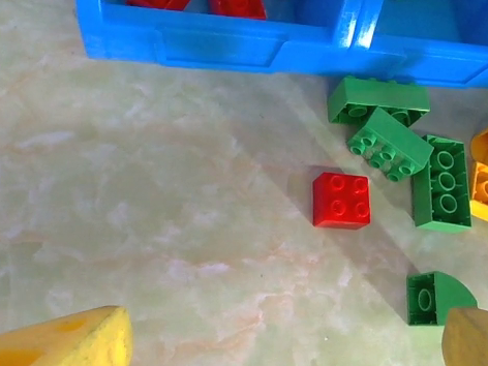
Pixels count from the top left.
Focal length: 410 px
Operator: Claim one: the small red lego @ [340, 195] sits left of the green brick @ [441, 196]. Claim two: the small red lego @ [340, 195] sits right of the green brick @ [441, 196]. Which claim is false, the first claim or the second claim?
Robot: the second claim
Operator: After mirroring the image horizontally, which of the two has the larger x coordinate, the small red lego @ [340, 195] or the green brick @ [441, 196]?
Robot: the small red lego
